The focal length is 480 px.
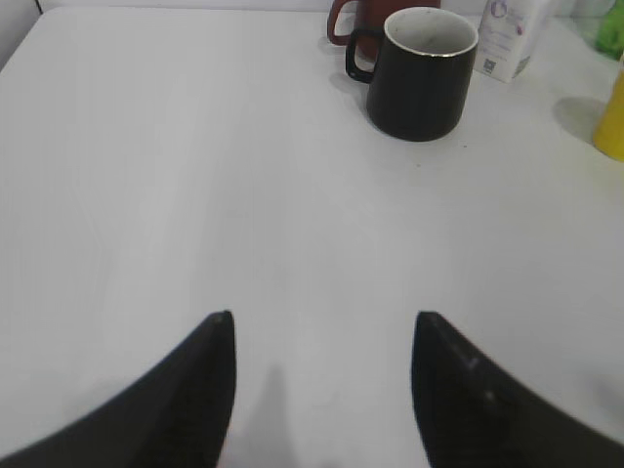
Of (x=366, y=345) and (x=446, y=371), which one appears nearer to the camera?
(x=446, y=371)

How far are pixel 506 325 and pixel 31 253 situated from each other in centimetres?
33.1

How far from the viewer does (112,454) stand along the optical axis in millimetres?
66

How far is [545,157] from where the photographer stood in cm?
43.1

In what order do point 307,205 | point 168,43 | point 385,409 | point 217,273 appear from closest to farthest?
point 385,409, point 217,273, point 307,205, point 168,43

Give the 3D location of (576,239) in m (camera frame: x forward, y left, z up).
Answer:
(0.371, -0.202, -0.004)

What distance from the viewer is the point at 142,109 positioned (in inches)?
17.91

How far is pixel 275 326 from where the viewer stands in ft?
1.03

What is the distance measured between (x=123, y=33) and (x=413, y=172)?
37.1cm

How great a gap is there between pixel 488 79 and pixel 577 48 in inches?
5.46

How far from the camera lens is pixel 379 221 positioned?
0.38 m

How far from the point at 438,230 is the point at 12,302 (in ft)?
0.99

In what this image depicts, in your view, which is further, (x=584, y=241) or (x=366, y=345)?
(x=584, y=241)

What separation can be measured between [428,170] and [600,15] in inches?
15.24

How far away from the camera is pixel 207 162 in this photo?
0.41 meters

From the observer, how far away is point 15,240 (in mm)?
351

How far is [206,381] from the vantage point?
0.10 metres

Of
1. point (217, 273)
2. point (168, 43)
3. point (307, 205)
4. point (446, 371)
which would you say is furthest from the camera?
point (168, 43)

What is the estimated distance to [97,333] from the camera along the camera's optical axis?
0.31m

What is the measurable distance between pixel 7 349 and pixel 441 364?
29.3cm

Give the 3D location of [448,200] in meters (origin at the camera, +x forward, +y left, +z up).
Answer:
(0.393, -0.112, 0.027)

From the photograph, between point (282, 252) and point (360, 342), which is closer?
point (360, 342)

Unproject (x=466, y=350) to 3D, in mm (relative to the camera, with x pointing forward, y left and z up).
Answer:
(96, -30, -23)
